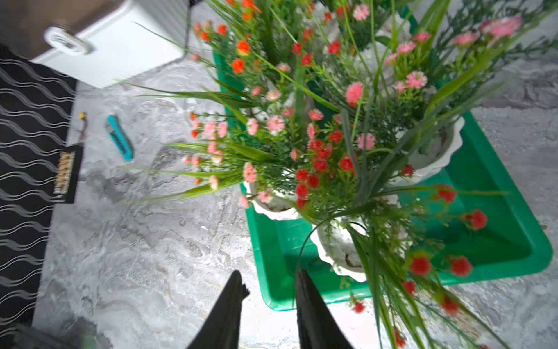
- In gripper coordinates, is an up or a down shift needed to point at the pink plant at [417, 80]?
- Up
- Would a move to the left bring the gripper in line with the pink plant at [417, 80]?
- No
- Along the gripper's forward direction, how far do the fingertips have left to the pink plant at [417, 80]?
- ~63 mm
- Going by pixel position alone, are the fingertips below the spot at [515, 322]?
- No
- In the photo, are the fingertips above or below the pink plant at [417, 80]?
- Below
